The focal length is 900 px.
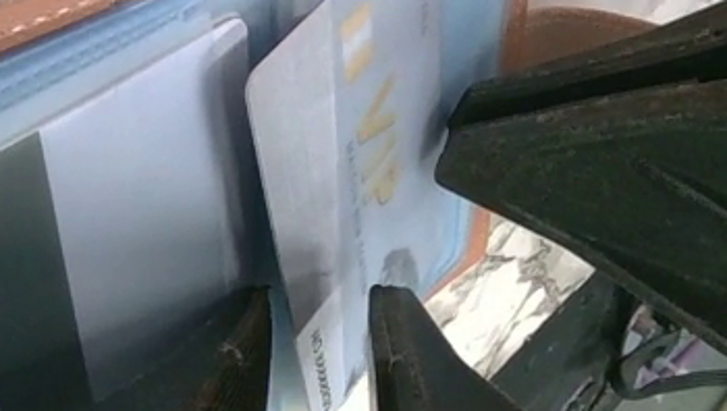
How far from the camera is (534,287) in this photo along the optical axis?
0.930 feet

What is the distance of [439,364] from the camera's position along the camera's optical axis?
10.5cm

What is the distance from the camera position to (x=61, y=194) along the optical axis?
10.3 centimetres

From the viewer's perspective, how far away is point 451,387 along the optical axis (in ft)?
0.32

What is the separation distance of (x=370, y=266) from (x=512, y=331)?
125mm

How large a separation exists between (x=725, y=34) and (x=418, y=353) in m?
0.09

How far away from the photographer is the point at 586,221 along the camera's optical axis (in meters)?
0.17

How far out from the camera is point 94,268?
0.11 m

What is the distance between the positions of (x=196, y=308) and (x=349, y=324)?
1.79 inches

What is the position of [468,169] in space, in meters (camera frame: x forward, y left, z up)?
(0.166, -0.019, 0.007)

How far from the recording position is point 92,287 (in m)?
0.11

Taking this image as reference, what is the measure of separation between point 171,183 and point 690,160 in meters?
0.09

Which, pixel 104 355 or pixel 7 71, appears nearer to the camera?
pixel 7 71

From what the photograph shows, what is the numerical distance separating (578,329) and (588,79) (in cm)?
19.5

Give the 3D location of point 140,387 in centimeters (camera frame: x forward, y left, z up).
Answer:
(9.8, 2.4, -2.0)

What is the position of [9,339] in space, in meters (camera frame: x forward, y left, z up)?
(0.104, 0.041, -0.015)

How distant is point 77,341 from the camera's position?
0.11 m

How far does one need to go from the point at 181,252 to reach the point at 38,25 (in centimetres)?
3.8

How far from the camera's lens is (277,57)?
0.12 m
